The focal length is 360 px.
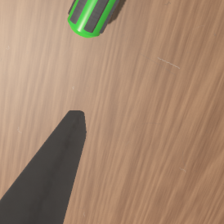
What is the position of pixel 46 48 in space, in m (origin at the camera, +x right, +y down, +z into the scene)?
(-0.034, -0.034, 0.198)

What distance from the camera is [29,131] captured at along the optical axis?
0.227 meters

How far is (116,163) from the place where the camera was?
0.230 m

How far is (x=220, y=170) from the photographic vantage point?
0.221 m

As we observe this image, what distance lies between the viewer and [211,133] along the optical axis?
0.209m

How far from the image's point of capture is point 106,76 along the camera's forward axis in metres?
0.200

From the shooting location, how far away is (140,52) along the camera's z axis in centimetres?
19.0

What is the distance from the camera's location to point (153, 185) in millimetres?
234

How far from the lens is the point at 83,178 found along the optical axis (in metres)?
0.240

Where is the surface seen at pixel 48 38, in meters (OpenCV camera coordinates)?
(-0.033, -0.039, 0.195)

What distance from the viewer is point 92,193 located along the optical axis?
0.245 metres
